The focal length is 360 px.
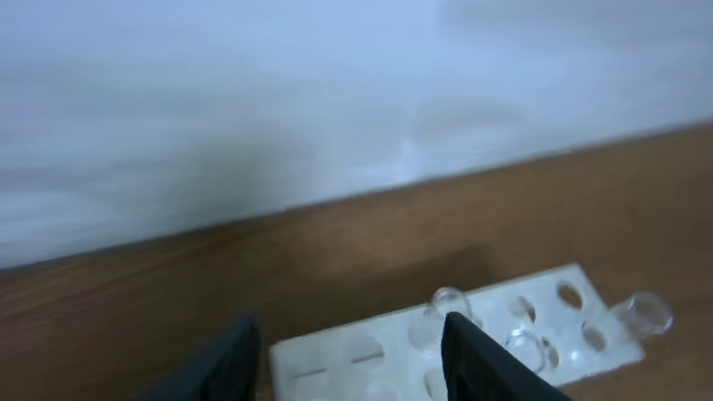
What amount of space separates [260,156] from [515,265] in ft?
0.750

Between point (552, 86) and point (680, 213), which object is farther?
point (680, 213)

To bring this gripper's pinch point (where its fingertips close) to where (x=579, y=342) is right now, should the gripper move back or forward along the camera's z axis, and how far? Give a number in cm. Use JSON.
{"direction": "forward", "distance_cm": 8.7}

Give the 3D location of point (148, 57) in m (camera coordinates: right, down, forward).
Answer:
(-0.106, -0.076, 0.189)

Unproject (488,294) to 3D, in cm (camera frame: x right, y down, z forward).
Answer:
(7.5, 5.0, 19.3)

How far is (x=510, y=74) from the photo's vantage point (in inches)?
10.89

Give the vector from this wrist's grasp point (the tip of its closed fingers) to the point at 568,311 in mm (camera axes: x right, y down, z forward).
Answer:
(117, 23, 95)

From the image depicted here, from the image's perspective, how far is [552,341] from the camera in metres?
0.183

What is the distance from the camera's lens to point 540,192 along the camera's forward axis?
0.352 meters

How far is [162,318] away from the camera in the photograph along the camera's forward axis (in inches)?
10.87

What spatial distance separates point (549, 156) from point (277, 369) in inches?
13.61

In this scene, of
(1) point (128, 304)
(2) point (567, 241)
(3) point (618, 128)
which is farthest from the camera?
(3) point (618, 128)

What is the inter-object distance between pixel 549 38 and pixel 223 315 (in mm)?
318

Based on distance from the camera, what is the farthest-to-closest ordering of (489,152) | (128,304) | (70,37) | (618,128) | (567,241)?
(618,128)
(489,152)
(567,241)
(128,304)
(70,37)

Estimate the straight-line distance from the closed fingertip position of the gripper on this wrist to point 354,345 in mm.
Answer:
89

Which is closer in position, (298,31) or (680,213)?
(298,31)

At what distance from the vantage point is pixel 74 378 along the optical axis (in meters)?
0.251

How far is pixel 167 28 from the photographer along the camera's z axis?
7.10 inches

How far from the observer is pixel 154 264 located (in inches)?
11.86

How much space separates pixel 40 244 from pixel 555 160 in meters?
0.478

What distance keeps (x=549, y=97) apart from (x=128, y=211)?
363mm

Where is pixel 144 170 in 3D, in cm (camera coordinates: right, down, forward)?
(-14.4, -2.2, 25.3)

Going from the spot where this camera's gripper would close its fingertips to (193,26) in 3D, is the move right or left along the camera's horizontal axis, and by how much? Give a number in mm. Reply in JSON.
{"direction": "left", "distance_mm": 80}

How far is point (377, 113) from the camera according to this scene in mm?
269

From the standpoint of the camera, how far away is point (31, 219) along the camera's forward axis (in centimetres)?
26.3

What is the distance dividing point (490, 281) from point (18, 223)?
1.194 feet

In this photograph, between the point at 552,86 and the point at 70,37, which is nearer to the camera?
the point at 70,37
